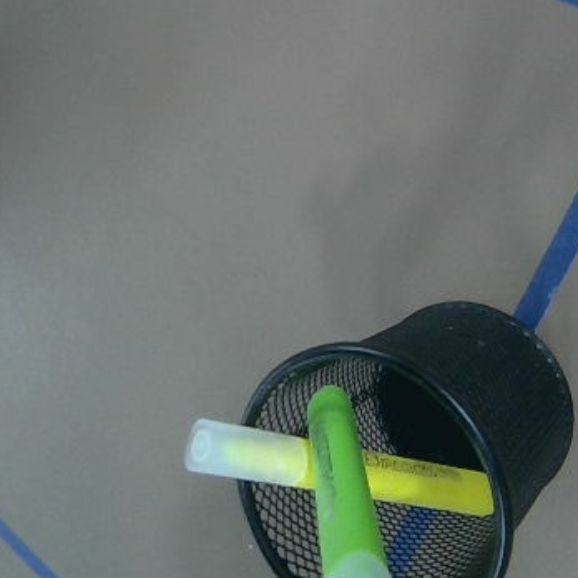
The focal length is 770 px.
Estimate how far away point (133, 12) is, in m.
0.384
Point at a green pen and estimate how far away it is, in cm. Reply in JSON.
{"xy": [349, 538], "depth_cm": 18.1}
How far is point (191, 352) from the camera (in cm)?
37.8
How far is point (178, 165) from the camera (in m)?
0.375
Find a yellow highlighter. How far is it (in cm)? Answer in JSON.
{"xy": [225, 450], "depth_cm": 22.2}
